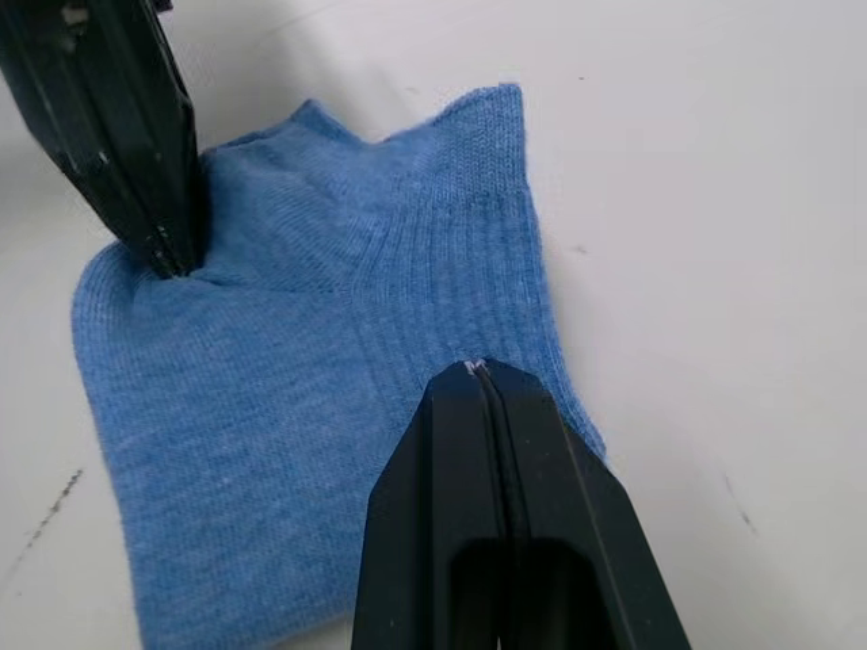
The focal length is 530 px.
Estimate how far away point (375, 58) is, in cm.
16.8
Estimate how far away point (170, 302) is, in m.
0.113
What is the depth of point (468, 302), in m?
0.107
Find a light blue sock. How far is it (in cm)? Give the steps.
Position in the image: (254, 382)
Endpoints: (95, 418), (550, 311)
Span in the image = √((550 - 95)² + (418 - 311)²) = 467 px
Physical span ≈ 8.9 cm
Distance = focal length × physical span / span in the image = 530 × 8.9 / 467 = 10.1 cm
